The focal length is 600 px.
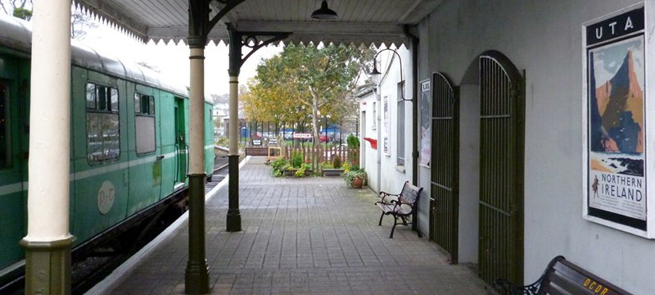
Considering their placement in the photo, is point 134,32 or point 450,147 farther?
point 134,32

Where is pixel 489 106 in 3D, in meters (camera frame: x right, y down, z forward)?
(1.67, -0.42, 6.18)

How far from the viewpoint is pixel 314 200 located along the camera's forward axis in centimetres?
1495

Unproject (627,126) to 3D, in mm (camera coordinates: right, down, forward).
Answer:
(1779, -124, 3555)

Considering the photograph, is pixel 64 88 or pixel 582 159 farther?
pixel 582 159

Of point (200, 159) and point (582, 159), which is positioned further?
point (200, 159)

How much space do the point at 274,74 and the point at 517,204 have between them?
24.9 m

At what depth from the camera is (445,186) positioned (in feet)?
26.0

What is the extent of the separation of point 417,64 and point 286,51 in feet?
60.7

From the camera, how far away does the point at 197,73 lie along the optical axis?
20.8 feet

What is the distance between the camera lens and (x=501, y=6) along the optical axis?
5930mm

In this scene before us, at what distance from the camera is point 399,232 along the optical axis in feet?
32.9

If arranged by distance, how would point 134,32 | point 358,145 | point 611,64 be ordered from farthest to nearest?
point 358,145
point 134,32
point 611,64

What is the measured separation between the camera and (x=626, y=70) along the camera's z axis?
3.57 m

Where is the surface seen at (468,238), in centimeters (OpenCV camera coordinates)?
(179, 116, 759)

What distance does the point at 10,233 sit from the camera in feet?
16.1

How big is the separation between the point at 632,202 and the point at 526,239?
6.06 feet

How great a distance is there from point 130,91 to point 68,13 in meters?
5.76

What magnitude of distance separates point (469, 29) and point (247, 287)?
12.8ft

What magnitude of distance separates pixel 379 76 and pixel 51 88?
12.7 m

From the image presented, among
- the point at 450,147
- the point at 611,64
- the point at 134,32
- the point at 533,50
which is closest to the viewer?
the point at 611,64

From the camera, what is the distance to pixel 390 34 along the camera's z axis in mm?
10836

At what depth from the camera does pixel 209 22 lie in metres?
6.42
